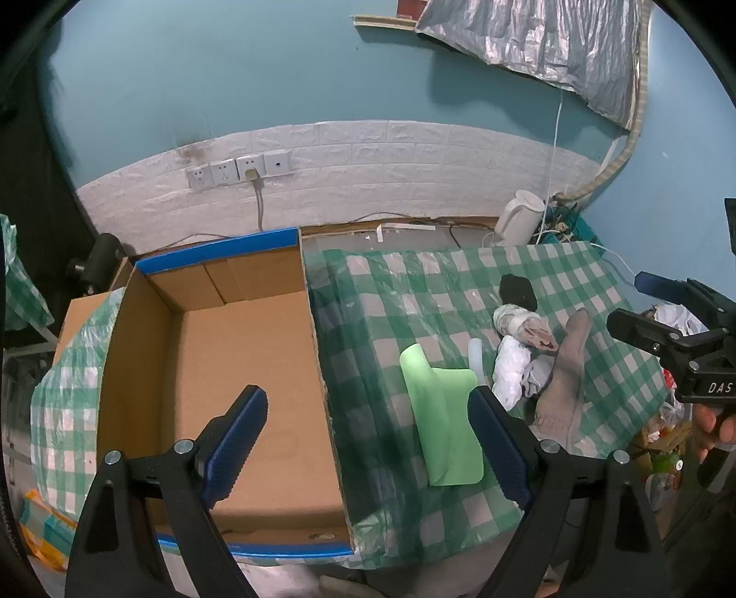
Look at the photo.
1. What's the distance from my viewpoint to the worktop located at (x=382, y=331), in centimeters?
34.1 centimeters
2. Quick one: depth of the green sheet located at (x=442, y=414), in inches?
10.6 inches
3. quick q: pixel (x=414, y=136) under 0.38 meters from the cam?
no
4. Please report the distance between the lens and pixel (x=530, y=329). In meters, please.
0.300 meters
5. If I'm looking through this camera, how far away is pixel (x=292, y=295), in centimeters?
38.2 centimeters
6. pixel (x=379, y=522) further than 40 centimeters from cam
no
